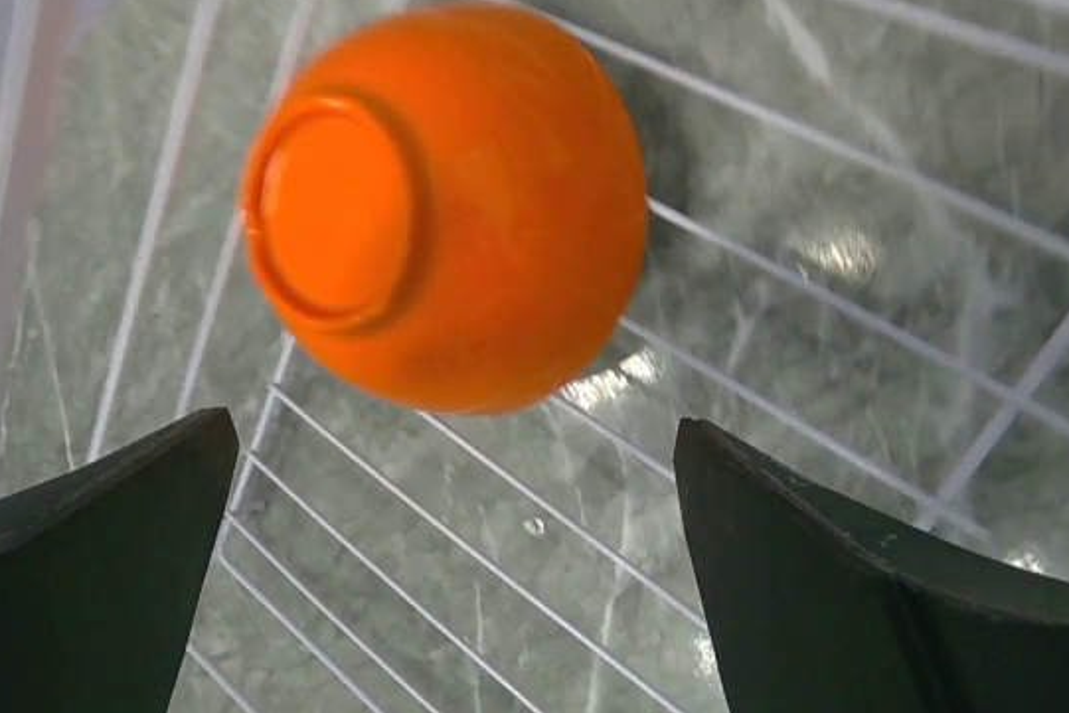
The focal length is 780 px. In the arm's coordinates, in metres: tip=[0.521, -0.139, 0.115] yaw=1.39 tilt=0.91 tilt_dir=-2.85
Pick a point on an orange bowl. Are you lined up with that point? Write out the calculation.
Orange bowl: at (443, 206)
Where the gripper would land if it went straight down: (626, 374)
Offset right in the picture ≈ -0.014 m
Offset up in the picture ≈ 0.044 m
Picture right, in the arm's axes = (cos(yaw), sin(yaw)) = (cos(1.39), sin(1.39)) = (0.180, 0.984)
Picture up, in the arm's axes = (-sin(yaw), cos(yaw)) = (-0.984, 0.180)
Move = offset right × picture right + offset up × picture up = -0.014 × (0.180, 0.984) + 0.044 × (-0.984, 0.180) = (-0.046, -0.006) m
Target = tip + move = (0.521, -0.139) + (-0.046, -0.006) = (0.475, -0.145) m
Distance to move = √((-0.046)² + (-0.006)²) = 0.046 m
Lined up (within 0.02 m)? 0.046 ≥ 0.02, so no
